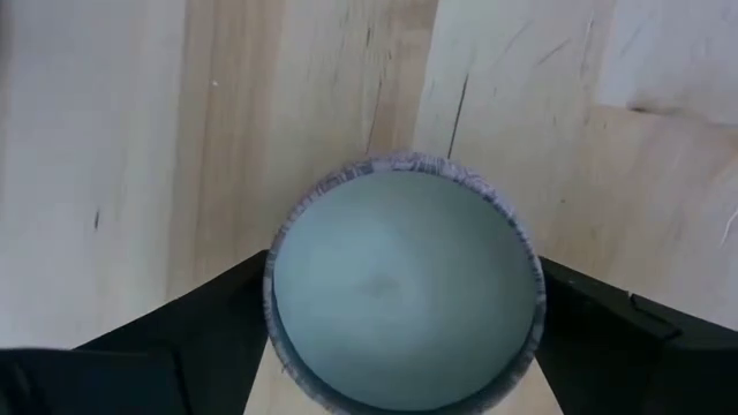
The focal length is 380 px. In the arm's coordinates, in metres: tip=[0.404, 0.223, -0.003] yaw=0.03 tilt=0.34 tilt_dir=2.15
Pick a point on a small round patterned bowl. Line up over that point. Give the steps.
Small round patterned bowl: at (403, 287)
Going straight down, the gripper lands at: (404, 271)
Error right in the image ~ 0.001 m
Error up in the image ~ 0.001 m
Image right, in the arm's axes = (cos(yaw), sin(yaw)) = (cos(0.03), sin(0.03)) = (1.000, 0.030)
Image up, in the arm's axes = (-sin(yaw), cos(yaw)) = (-0.030, 1.000)
Move = error right * image right + error up * image up = 0.001 * (1.000, 0.030) + 0.001 * (-0.030, 1.000) = (0.001, 0.001) m
Target = tip + move = (0.404, 0.223) + (0.001, 0.001) = (0.405, 0.224) m
Distance to move = sqrt(0.001**2 + 0.001**2) = 0.001 m
Lined up already (within 0.02 m)? 0.001 < 0.02, so yes
